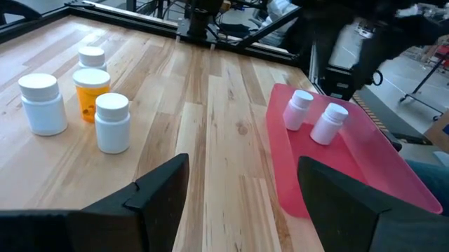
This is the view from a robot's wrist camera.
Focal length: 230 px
If the bottle located at <43, 101> slides right in the image, does the sideways gap between it and the wide white cap located at <111, 101> get smaller?
yes
Does the wide white cap located at <111, 101> lie within pixel columns width / 2 to width?
no
If the bottle located at <43, 101> swapped spots with whatever lies at the centre of the frame, would the centre item head left or right?
left
